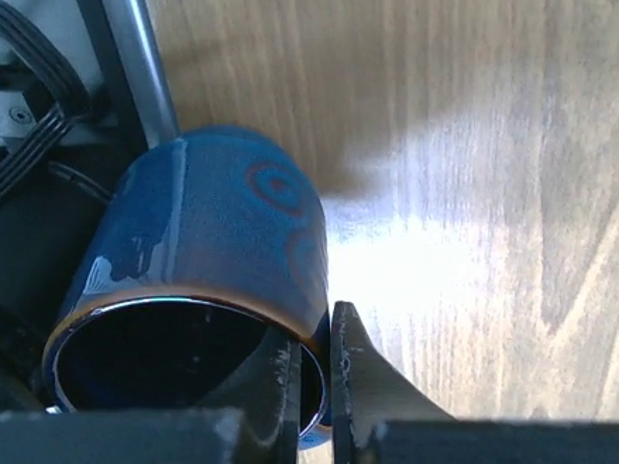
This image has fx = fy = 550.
- Work out how far pixel (499, 227) is from the camera's viewpoint. I need it in inches. Leave out the unit.
= 7.0
- Pixel (52, 9) is how far from the camera? I need it in inches. Leave out the unit.
= 6.3
- Which sits closer to the camera, pixel (9, 356) or pixel (30, 315), in this frame?
= pixel (9, 356)
- Tell me the distance from the viewpoint to the small dark blue cup located at (215, 237). I need it in inches. Leave out the unit.
= 4.6
- I'm wondering how far pixel (367, 126) is from the small dark blue cup located at (215, 237). I need it in inches. Leave out the unit.
= 2.7
